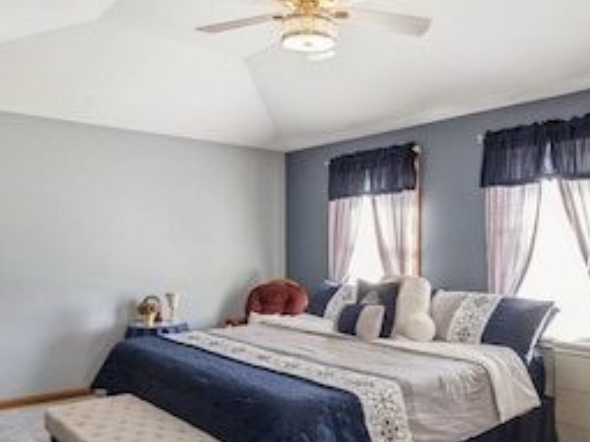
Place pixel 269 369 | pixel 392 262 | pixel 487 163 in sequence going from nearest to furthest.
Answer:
pixel 269 369 → pixel 487 163 → pixel 392 262

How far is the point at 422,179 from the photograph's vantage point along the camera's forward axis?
17.2ft

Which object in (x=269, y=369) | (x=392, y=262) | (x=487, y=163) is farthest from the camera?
(x=392, y=262)

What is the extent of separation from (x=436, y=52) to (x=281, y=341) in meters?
2.22

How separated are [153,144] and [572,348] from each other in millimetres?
4062

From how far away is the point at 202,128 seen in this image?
6.01m

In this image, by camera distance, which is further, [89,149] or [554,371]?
[89,149]

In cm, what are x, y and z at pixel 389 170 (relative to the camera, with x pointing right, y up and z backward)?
(86, 44, -541)

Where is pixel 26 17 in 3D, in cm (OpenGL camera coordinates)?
(-154, 118, -388)

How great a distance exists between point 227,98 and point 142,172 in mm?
1038

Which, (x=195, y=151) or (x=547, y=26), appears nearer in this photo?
(x=547, y=26)

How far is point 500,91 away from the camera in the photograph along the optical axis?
4396 mm

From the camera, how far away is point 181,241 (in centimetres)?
606

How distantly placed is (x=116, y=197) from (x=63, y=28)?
1664 millimetres

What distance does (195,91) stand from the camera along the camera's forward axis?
18.0ft

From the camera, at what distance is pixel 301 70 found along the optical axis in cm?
514

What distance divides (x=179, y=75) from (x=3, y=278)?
84.0 inches

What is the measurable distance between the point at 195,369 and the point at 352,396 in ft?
3.14

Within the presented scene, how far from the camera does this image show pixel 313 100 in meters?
5.51

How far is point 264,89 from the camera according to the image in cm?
565

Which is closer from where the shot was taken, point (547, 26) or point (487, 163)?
point (547, 26)

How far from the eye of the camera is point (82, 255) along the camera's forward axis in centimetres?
549

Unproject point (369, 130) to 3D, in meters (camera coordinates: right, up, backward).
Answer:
(0.71, 0.82, -5.69)
